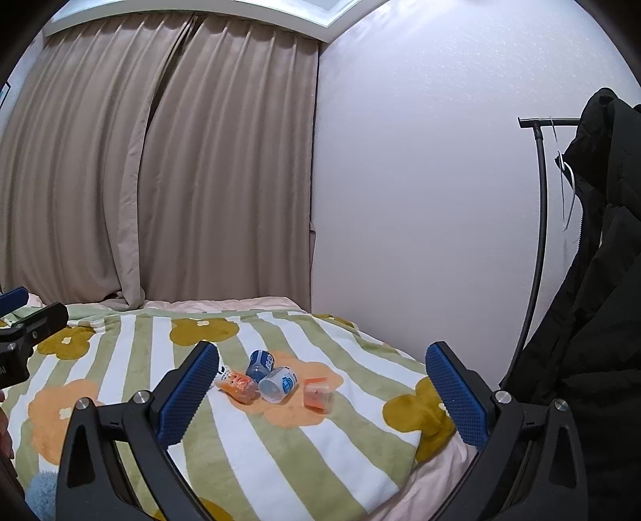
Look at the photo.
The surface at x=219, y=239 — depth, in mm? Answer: 1222 mm.
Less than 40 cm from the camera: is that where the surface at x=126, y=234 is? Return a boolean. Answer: False
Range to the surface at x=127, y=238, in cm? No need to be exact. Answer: 78 cm.
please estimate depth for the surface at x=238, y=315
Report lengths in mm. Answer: 905 mm.
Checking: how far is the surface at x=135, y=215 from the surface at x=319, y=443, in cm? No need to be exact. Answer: 104 cm.
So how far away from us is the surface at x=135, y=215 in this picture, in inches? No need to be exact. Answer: 32 in.
